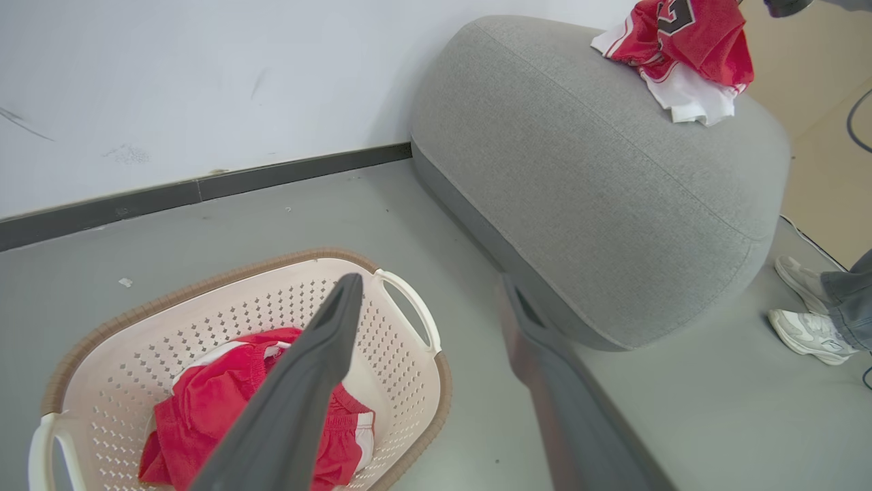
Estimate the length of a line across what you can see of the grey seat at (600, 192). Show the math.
True size ≈ 55.5 cm
Edge pixels: (412, 109), (762, 263)
Apparent size = sqrt((762 - 412)^2 + (263 - 109)^2) = 382 px
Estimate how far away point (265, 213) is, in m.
0.557
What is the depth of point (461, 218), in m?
0.656
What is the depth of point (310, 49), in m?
0.456
